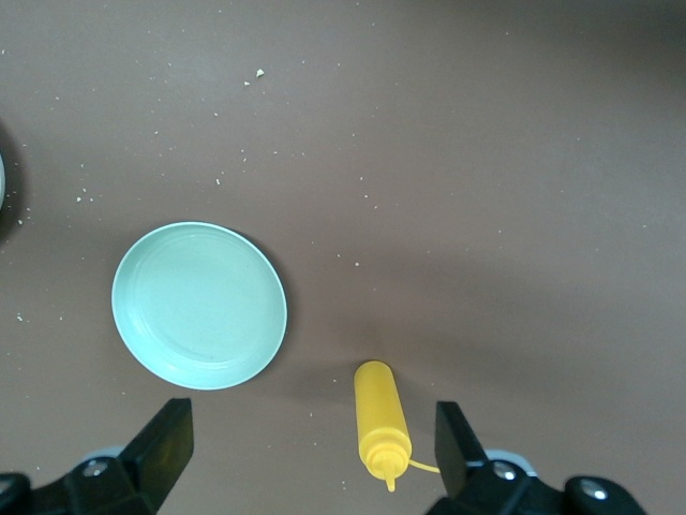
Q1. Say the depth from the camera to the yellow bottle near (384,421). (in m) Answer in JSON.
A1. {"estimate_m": 0.381}

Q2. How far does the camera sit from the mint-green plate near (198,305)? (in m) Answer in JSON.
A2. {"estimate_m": 0.485}

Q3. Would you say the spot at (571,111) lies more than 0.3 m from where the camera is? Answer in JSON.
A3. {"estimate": true}

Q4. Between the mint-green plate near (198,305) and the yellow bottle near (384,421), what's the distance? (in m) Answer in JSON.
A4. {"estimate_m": 0.251}

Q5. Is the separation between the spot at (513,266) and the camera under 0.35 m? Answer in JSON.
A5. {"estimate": false}

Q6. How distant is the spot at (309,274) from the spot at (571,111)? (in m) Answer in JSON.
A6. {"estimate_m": 0.332}

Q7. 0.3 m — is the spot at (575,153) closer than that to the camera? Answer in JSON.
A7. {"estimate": false}

